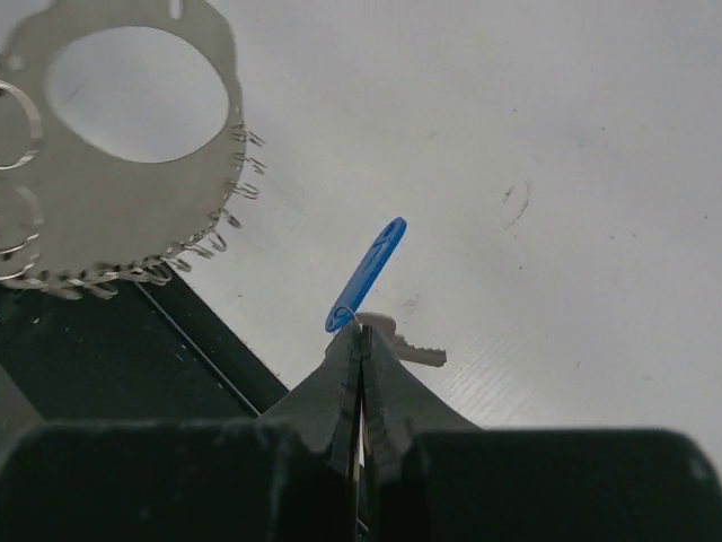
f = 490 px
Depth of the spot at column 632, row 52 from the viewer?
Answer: 39.1 centimeters
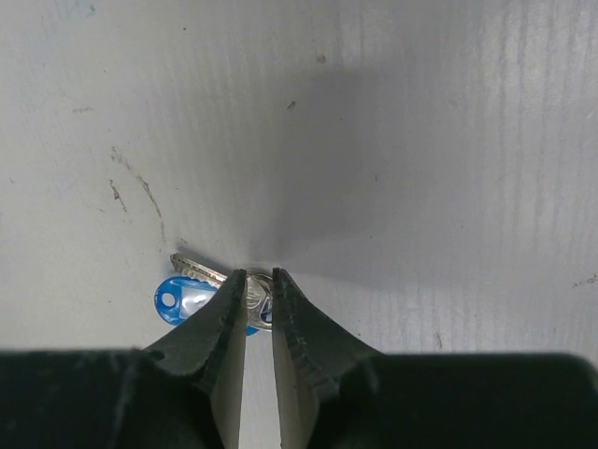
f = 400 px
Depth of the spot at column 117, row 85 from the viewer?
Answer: 14.4 centimeters
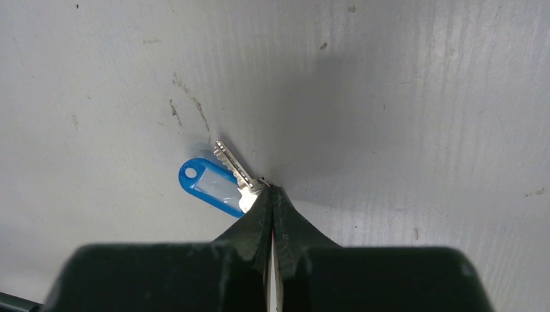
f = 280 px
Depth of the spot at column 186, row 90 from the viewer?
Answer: 14.5 centimeters
